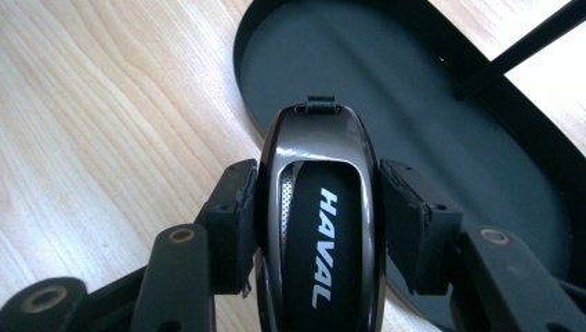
**Estimate how far from the lens the glossy dark key fob seen at (321, 213) is.**
The range from the camera to the glossy dark key fob seen at (321, 213) is 8.6 cm.

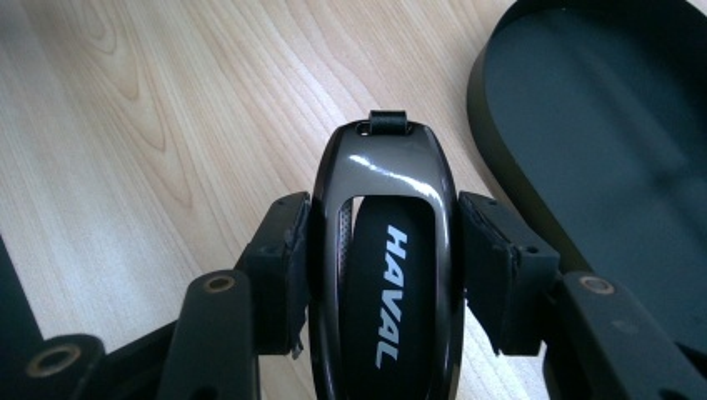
**Estimate how far from the lens the glossy black car key fob seen at (387, 250) is.**
The range from the camera to the glossy black car key fob seen at (387, 250) is 8.6 cm.

